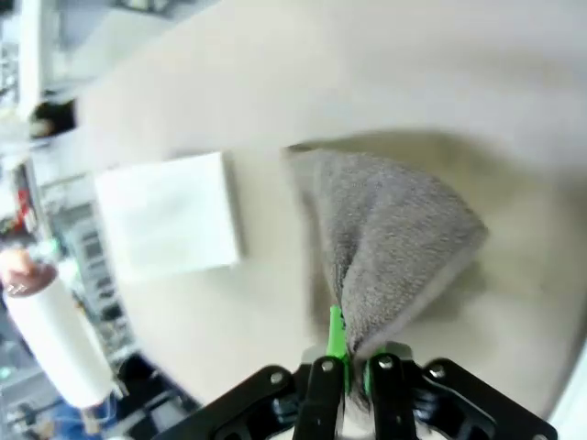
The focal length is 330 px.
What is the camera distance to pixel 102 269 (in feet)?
5.780

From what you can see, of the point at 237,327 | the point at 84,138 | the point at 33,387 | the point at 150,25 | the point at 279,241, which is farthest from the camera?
the point at 33,387

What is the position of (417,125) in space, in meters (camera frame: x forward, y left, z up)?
(0.172, -0.072, 0.059)

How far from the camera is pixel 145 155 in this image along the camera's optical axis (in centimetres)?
38.6

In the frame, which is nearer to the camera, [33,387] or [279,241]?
[279,241]

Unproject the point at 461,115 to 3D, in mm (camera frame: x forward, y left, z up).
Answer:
(153, -91, 60)

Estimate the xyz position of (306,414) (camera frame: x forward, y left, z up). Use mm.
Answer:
(79, -5, -48)

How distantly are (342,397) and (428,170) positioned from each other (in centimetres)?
13.7

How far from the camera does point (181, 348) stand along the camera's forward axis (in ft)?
1.692

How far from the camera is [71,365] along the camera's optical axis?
0.179 m

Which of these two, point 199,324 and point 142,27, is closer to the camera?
point 199,324

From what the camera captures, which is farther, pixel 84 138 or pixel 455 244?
pixel 84 138

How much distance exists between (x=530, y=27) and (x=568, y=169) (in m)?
0.073

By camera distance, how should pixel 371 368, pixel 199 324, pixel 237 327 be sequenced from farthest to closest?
pixel 199 324 → pixel 237 327 → pixel 371 368

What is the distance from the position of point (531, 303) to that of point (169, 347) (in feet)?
1.855

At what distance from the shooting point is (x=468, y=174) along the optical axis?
0.161 meters

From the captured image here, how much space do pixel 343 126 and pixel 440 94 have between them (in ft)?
0.216

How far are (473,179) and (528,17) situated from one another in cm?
9.5

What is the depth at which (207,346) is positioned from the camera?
439mm

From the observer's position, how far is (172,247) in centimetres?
29.2

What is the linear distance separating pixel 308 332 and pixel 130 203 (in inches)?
7.68

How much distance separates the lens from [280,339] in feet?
1.043

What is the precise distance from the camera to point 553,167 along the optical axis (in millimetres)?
128
